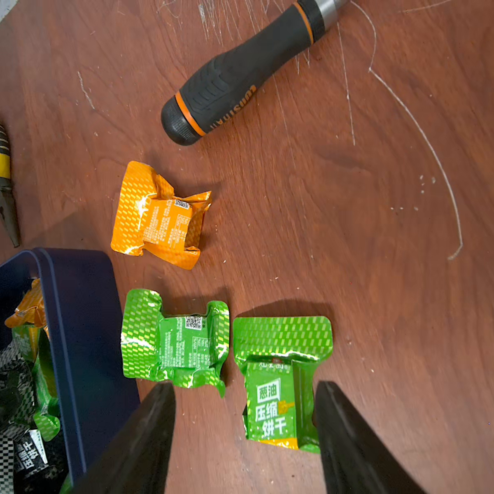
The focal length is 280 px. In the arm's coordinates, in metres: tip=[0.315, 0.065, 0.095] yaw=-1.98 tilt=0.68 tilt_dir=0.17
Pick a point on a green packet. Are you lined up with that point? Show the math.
Green packet: at (277, 385)
Spot straight below the gripper: (301, 349)
Gap right in the image: about -0.013 m
Gap up in the image: about -0.019 m
Image right, in the arm's axes = (cos(yaw), sin(yaw)) = (cos(-1.98), sin(-1.98)) = (-0.398, -0.917)
Image up, in the arm's axes = (-sin(yaw), cos(yaw)) = (0.917, -0.398)
Move = gap right * image right + gap up * image up = -0.013 * (-0.398, -0.917) + (-0.019) * (0.917, -0.398) = (-0.012, 0.019) m
New position = tip + move = (0.315, 0.065) + (-0.012, 0.019) = (0.303, 0.084) m
Length of the move = sqrt((-0.012)^2 + 0.019^2) = 0.022 m
Lined up (within 0.02 m)? 0.022 >= 0.02, so no
